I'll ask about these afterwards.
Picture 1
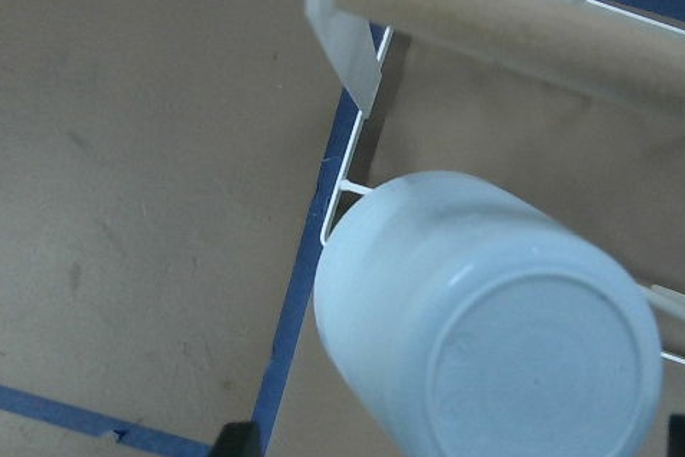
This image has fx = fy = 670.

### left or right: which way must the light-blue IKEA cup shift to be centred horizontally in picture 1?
left

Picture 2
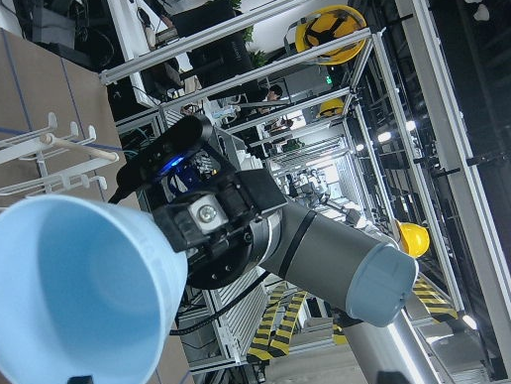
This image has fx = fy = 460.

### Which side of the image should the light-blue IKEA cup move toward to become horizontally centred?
right

